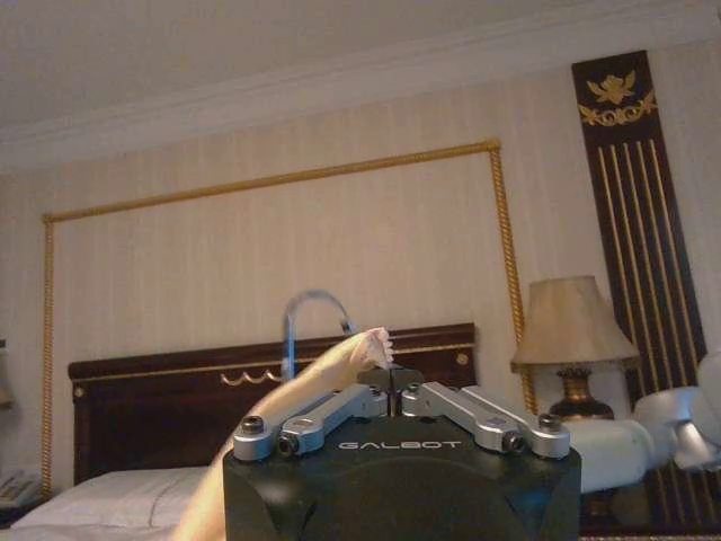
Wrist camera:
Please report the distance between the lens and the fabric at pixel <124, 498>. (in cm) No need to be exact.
Depth: 167 centimeters.
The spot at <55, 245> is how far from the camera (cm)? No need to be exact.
The spot at <55, 245> sits about 238 centimeters away.
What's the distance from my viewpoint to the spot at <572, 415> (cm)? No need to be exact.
I'd estimate 154 centimeters.
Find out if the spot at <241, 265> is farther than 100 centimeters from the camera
yes
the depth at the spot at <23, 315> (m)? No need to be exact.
Roughly 2.36 meters.
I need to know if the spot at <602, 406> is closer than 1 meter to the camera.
no
